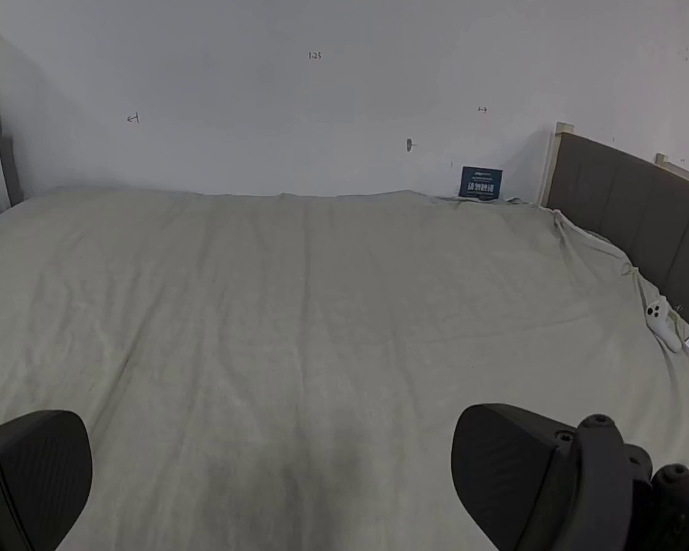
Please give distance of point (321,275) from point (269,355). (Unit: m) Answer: 0.240 m
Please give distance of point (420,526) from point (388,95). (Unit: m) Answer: 1.149 m
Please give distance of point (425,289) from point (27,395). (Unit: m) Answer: 0.691 m
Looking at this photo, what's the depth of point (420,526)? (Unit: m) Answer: 0.302 m
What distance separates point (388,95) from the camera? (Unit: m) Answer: 1.069 m
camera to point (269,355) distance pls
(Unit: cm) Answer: 48.5 cm
